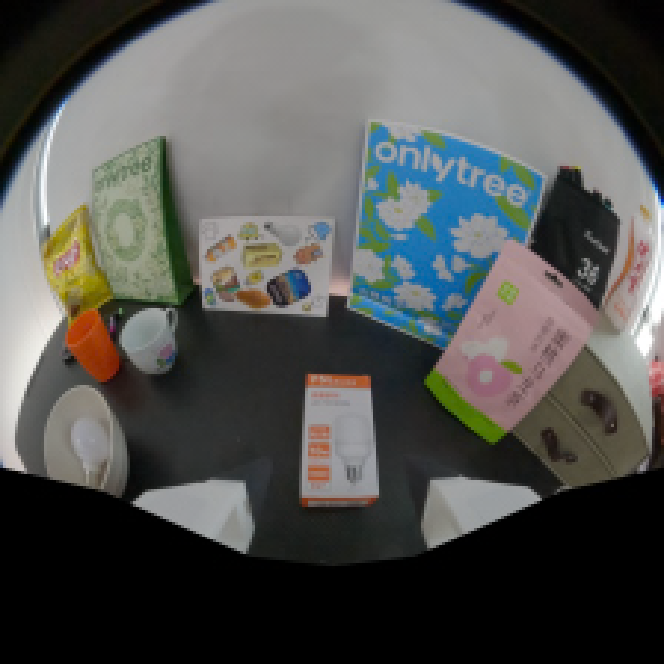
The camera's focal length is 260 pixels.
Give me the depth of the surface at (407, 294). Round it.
34 cm
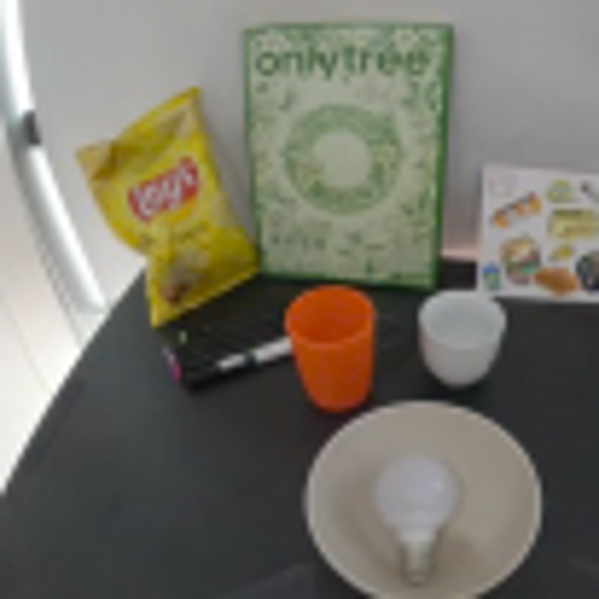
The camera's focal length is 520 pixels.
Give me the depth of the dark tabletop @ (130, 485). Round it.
42 cm
